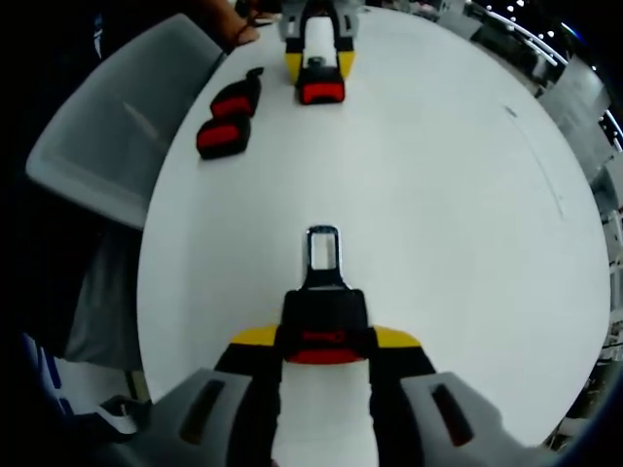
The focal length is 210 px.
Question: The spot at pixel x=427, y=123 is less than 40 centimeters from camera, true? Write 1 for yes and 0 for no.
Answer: 1

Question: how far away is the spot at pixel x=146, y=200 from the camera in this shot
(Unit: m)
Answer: 0.17 meters

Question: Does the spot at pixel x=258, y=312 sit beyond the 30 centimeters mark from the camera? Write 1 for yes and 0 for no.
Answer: 0

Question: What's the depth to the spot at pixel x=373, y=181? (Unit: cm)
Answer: 16 centimeters

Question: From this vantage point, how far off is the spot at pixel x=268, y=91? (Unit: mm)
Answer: 213 millimeters

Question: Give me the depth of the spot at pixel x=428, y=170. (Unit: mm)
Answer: 165 millimeters

